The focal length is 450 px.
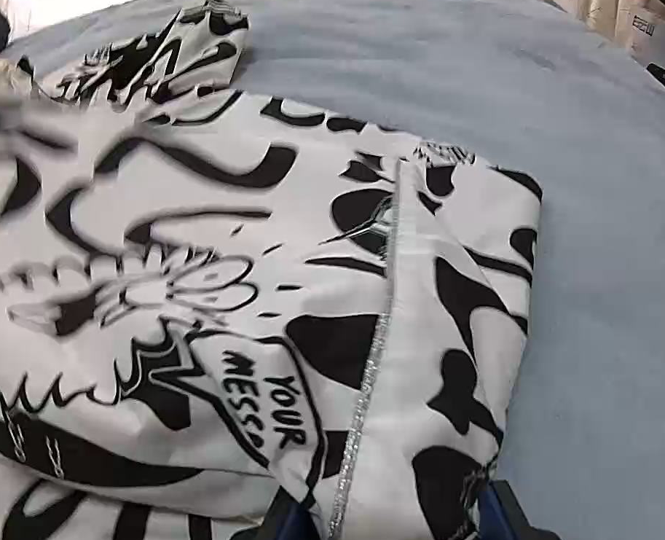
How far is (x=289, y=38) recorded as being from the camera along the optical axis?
0.48m

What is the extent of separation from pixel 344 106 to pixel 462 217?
173 millimetres

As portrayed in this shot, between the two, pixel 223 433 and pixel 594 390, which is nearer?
pixel 223 433

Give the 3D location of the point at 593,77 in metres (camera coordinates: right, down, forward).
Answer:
(0.275, -0.236, 0.409)

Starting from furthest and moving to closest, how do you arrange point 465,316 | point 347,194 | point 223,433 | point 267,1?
point 267,1 > point 347,194 > point 465,316 > point 223,433

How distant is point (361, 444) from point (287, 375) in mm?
28

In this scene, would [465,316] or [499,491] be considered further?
[465,316]

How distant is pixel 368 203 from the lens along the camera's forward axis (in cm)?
22.6

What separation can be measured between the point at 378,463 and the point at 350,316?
1.79 inches

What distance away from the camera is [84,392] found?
130mm

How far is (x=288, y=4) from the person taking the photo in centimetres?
60.8

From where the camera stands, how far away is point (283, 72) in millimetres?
404

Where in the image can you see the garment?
[175, 280]

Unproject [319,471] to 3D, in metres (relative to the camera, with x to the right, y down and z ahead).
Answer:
(-0.004, 0.048, 0.099)

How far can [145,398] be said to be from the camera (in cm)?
12.6

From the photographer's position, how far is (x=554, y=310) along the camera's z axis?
0.601 ft

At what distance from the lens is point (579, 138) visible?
0.30 meters

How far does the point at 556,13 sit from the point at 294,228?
73.2 cm
